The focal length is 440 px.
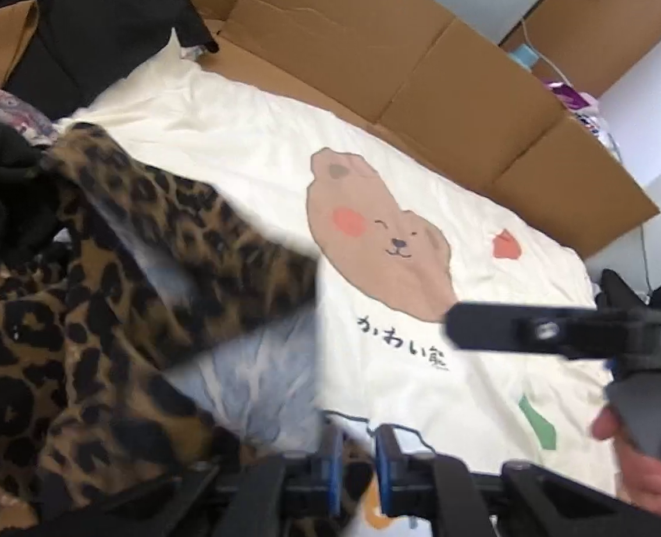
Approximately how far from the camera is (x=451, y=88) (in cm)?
58.4

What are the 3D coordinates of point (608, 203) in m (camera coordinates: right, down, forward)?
(0.432, -0.119, 0.576)

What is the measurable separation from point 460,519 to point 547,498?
0.064ft

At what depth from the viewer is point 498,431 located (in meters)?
0.36

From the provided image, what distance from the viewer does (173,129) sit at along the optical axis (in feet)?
1.29

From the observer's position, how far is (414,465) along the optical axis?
0.313 feet

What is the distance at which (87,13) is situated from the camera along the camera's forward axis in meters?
0.31

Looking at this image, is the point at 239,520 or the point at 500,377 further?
the point at 500,377

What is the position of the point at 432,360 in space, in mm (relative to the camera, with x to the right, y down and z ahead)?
(93, 83, 378)

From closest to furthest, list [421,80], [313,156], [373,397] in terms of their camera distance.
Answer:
[373,397] < [313,156] < [421,80]

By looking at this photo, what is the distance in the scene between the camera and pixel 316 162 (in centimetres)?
47.2

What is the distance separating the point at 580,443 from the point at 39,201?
0.57 metres

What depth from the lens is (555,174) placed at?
0.59 metres

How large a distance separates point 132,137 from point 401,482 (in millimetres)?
379

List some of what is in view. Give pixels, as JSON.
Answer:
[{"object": "leopard garment", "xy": [68, 301]}]

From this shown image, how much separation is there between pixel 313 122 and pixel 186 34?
0.21 metres

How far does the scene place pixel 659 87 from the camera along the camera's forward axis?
2.139ft

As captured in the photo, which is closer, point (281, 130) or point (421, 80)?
point (281, 130)
